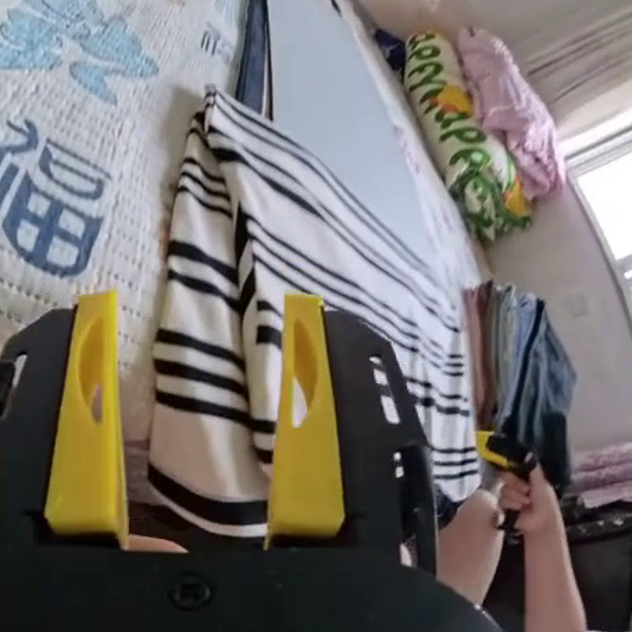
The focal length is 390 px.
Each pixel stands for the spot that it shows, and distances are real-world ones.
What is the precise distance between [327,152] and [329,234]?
22.7 cm

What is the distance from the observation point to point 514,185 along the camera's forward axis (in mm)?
2466

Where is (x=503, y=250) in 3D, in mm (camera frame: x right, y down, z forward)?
(1446, -459, 2866)

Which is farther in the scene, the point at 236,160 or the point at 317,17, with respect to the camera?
the point at 317,17

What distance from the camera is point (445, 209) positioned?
1.992 metres

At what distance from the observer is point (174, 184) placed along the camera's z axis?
1.381 ft

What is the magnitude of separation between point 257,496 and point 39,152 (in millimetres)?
388

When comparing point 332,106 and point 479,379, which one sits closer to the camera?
point 332,106

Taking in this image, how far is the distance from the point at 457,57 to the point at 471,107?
70.2 centimetres

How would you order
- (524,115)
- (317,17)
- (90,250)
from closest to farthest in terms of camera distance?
1. (90,250)
2. (317,17)
3. (524,115)

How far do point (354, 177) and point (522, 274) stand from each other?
7.735 ft

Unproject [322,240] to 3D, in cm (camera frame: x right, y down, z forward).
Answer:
(1.4, -12.0, 63.3)

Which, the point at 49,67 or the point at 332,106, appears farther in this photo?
the point at 332,106

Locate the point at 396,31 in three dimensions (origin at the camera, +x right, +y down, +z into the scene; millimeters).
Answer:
(893, -2495, 3010)

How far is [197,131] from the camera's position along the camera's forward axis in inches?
18.61

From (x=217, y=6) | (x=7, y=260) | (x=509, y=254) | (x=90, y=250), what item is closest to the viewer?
(x=7, y=260)

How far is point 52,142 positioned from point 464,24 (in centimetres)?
404.1

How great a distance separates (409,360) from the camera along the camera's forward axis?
793 millimetres

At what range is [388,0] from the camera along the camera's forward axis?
9.122ft

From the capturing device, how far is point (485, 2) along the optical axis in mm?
2804

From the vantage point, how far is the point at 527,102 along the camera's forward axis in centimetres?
223.8

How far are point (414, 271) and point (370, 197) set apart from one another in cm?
21.9

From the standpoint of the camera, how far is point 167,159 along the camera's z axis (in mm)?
424
